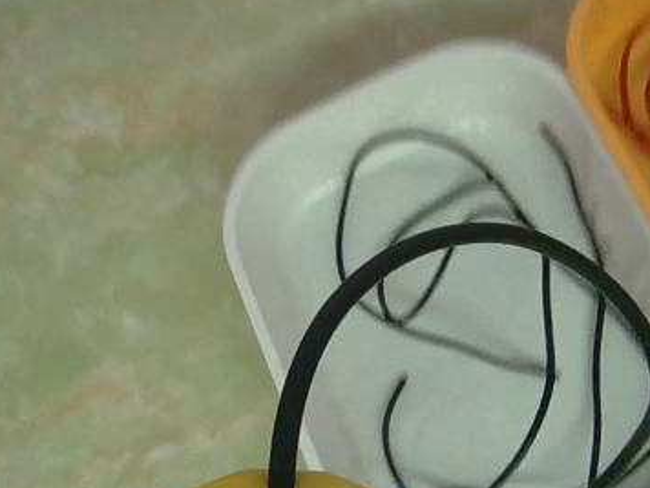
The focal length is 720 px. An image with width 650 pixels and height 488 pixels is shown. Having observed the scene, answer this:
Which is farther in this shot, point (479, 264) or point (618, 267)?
point (479, 264)

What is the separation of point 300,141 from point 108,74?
0.506 ft

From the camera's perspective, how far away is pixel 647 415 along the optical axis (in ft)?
1.037

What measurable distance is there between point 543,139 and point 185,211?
18.7 centimetres

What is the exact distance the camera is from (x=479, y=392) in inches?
13.59

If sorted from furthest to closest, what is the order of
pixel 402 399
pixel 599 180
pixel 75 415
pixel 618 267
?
pixel 75 415 → pixel 402 399 → pixel 618 267 → pixel 599 180

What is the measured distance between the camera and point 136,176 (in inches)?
15.73

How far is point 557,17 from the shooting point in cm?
37.2

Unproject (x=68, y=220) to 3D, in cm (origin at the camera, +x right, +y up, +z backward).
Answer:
(-14.8, 1.4, -40.2)

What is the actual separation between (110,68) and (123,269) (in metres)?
0.121

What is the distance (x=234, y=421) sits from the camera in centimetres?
36.6

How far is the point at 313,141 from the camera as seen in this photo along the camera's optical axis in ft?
1.092

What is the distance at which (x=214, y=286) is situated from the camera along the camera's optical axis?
1.248ft

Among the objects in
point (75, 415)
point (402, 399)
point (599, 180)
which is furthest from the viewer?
point (75, 415)

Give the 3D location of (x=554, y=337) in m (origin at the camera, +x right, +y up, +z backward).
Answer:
(0.106, -0.043, -0.343)

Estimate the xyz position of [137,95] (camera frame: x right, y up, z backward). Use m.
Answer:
(-0.108, 0.086, -0.408)

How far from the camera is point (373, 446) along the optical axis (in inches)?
13.66

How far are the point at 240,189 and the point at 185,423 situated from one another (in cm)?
13.4

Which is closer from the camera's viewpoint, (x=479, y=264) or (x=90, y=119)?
(x=479, y=264)

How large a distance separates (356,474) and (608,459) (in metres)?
0.113

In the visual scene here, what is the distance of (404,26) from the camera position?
1.267ft

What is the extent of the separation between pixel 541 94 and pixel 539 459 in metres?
0.164
